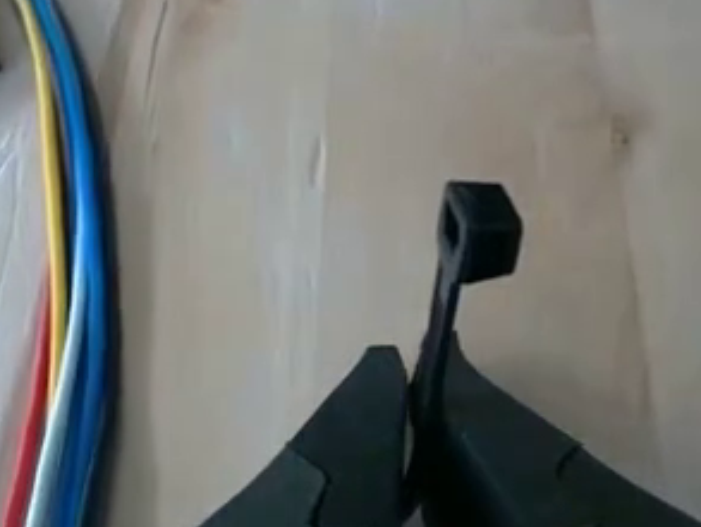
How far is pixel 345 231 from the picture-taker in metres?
0.109

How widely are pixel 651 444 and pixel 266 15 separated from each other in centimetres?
8.9

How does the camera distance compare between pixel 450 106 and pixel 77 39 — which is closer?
pixel 450 106

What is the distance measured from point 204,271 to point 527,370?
4.7 cm

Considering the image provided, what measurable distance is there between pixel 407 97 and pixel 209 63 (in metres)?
0.034

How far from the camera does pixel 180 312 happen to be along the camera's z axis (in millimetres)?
110

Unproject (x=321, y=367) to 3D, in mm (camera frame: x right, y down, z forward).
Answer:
(-4, 13, 101)

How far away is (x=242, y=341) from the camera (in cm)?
10.6

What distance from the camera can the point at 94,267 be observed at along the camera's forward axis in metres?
0.114

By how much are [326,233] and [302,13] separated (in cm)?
4.2

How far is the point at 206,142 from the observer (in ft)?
0.398

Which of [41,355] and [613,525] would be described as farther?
[41,355]

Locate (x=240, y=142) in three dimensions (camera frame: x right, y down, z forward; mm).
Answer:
(-17, -19, 119)

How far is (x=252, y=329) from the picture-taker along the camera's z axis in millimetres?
106

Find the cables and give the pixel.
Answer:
[56, 269]

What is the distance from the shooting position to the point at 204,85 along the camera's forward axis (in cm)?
12.6

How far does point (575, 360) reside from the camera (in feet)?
0.324
